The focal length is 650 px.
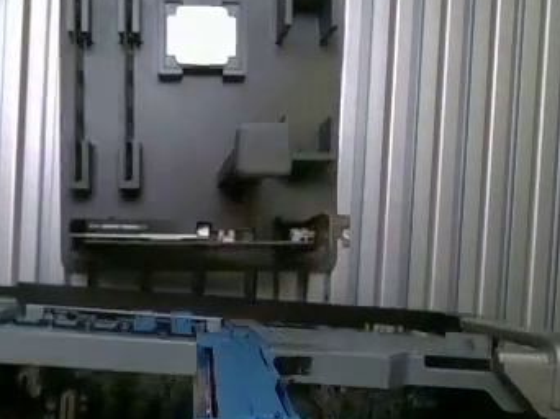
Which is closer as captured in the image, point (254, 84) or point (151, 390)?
point (151, 390)

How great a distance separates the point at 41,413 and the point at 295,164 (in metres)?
0.257

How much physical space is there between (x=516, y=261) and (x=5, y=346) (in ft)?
1.293

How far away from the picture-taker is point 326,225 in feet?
1.265

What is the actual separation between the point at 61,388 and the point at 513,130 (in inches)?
15.75

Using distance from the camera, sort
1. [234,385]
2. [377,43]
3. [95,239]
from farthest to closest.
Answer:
[377,43] → [95,239] → [234,385]

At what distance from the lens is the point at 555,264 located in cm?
53.9

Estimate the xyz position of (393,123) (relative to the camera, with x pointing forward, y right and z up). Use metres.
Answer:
(0.523, 0.086, 0.064)

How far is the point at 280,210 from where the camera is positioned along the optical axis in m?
0.498

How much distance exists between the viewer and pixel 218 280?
1.603 feet

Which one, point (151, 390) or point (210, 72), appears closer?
point (151, 390)

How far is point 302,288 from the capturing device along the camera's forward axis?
50.0 centimetres

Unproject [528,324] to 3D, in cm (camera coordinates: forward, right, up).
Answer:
(52.9, 19.4, -9.2)

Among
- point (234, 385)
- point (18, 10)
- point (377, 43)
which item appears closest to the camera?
point (234, 385)

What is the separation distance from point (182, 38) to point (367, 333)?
24.6 centimetres

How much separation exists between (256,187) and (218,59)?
97 mm

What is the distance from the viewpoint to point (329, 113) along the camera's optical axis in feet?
1.683

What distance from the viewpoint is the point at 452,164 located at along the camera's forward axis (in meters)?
0.528

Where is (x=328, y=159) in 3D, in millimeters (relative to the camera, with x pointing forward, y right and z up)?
(473, 33, 34)

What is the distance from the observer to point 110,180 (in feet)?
1.551

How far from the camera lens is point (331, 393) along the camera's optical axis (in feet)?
1.554

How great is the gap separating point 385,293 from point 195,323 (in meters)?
0.189

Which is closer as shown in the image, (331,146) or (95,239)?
(95,239)
